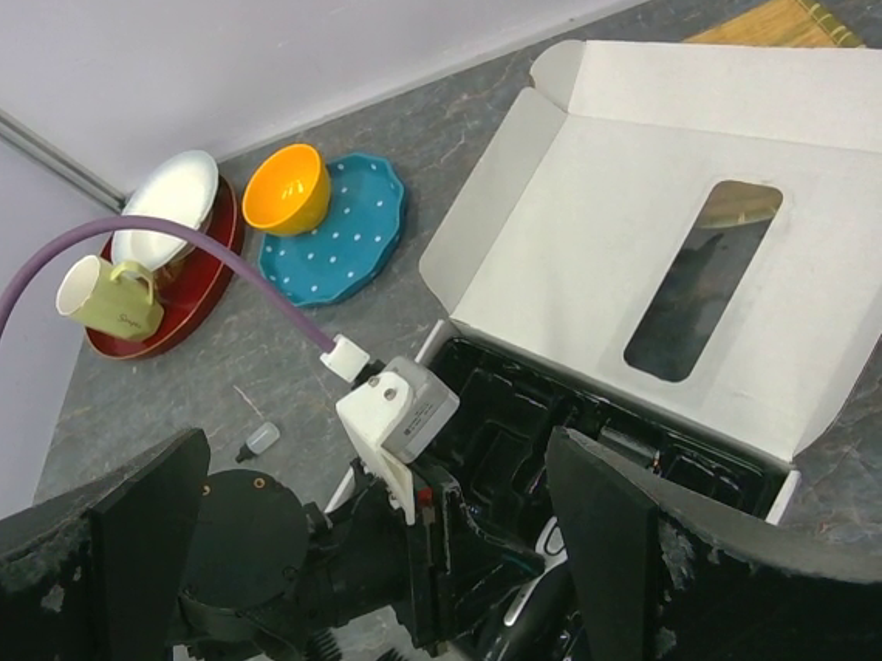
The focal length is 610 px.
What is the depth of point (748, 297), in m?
0.385
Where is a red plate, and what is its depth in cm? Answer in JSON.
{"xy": [189, 299], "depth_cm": 79.8}
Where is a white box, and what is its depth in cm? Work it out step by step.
Pixel: (550, 254)
Opposite edges: (608, 393), (758, 48)
Apparent span = √((758 - 608)² + (393 - 48)²) = 376 px
True span ≈ 26.5 cm
Distance from the camera = focal length × true span / apparent span = 610 × 26.5 / 376 = 43.0 cm
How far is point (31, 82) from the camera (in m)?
0.841
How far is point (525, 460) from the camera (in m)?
0.437
